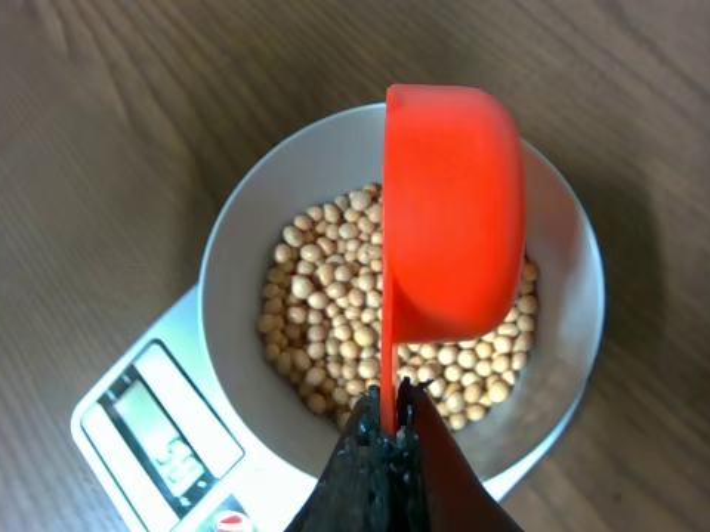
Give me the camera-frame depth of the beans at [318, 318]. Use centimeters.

Approximately 17.8cm.

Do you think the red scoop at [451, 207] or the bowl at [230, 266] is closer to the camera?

Closer: the red scoop

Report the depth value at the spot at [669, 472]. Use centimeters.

I'd say 18.5cm.

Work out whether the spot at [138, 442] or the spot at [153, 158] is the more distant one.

It's the spot at [153, 158].

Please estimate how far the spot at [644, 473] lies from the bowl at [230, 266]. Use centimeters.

Approximately 18.0cm.

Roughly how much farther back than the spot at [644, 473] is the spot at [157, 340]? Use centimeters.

That's about 3.4cm.

